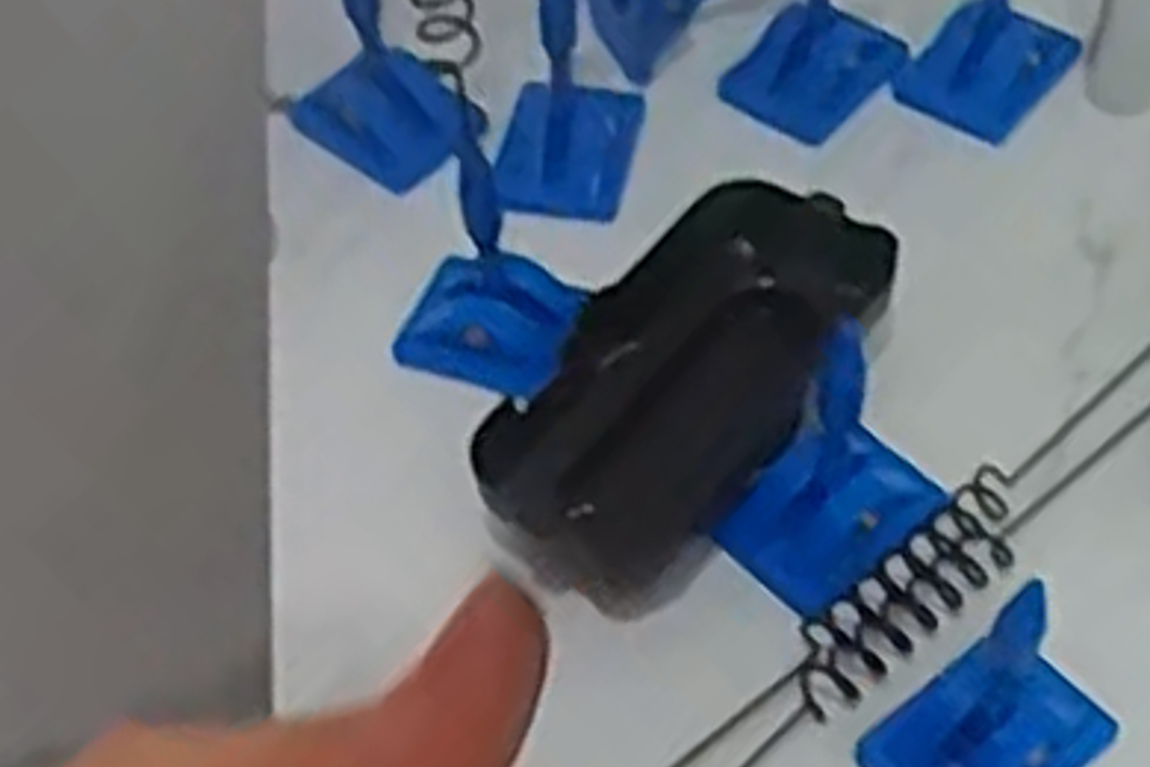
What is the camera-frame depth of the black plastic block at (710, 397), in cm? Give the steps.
Opposite edges: (837, 199), (529, 577)
Real size parallel to the image plane ≈ 11.0 cm
Apparent size = √((837 - 529)² + (577 - 199)²) = 488 px
Focal length ≈ 1730 px
Distance from the camera = focal length · real size / apparent size = 1730 · 11.0 / 488 = 39.0 cm
